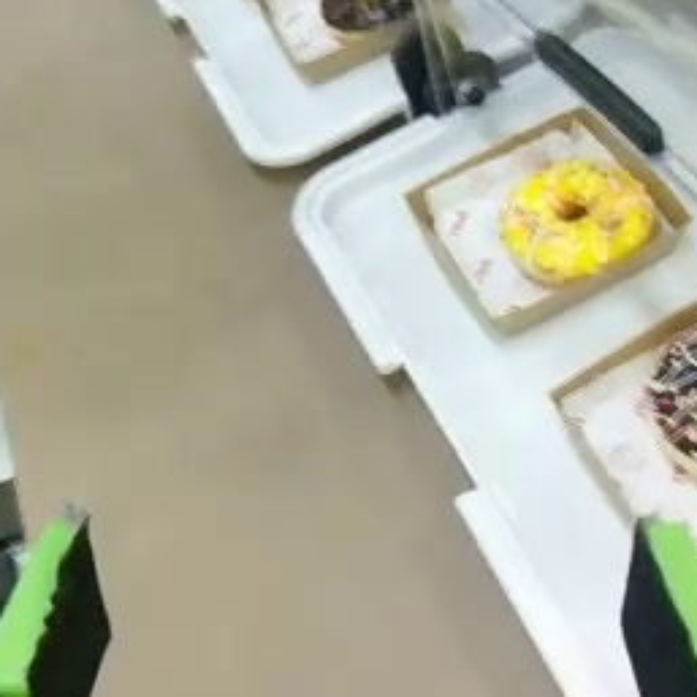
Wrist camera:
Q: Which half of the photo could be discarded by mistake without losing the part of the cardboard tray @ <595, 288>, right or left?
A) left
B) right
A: A)
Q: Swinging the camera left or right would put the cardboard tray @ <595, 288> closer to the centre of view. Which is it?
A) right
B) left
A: A)
